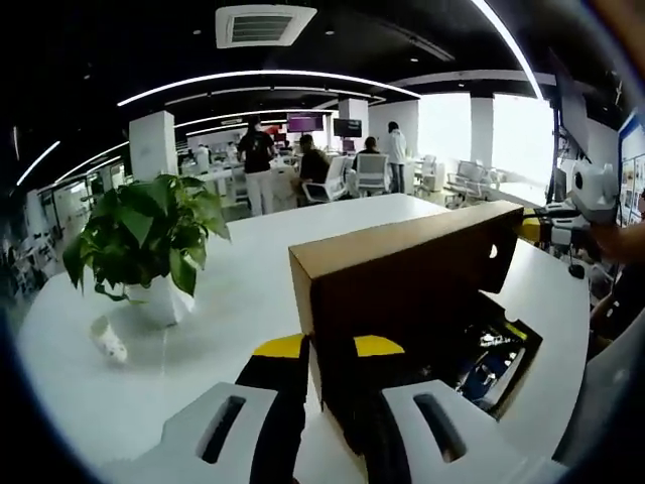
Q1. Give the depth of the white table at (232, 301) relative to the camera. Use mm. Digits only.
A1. 422

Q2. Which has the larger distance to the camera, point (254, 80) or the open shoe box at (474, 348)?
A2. point (254, 80)

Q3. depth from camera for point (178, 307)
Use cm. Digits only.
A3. 34.0

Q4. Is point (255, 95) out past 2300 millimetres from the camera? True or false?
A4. true

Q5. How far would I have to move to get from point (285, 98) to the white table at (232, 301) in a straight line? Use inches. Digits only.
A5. 270.7

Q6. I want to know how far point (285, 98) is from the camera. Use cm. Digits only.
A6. 545.6

